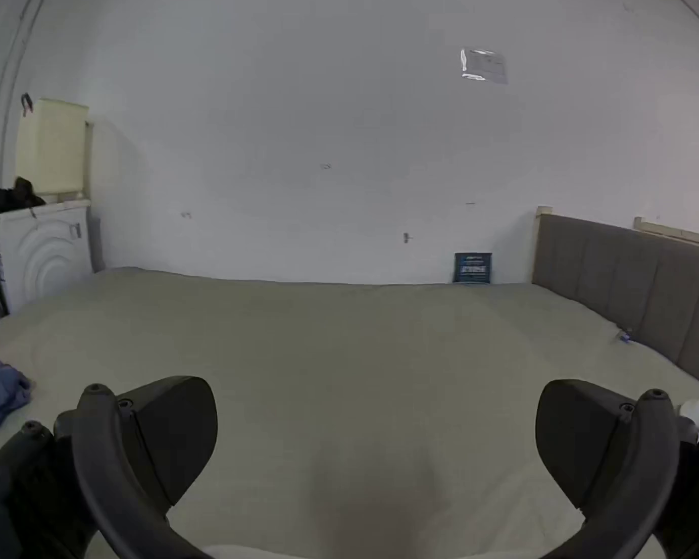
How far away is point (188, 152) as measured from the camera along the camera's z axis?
105.6cm

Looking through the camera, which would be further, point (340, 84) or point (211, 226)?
point (211, 226)

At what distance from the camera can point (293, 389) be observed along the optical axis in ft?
1.729

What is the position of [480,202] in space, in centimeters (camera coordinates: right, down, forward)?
(55.1, -31.9, 109.5)

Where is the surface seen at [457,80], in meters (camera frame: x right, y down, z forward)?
(0.442, -0.825, 0.940)

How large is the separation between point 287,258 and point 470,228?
0.787m

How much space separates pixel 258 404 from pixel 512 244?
1.179m

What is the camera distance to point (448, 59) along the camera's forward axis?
35.88 inches

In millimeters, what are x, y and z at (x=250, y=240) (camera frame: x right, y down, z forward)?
(-420, -154, 1163)

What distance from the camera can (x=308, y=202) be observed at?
1.112 meters

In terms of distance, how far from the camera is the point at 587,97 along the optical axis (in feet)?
2.949

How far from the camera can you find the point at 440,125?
1.006 m

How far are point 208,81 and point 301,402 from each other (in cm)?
128.0

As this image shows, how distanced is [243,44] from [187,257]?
985 millimetres

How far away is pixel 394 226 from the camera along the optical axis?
3.718ft

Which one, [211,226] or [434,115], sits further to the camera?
[211,226]

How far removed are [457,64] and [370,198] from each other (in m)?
0.707

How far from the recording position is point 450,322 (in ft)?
2.575

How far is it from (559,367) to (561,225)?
0.649 meters

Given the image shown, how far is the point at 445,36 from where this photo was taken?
875 millimetres
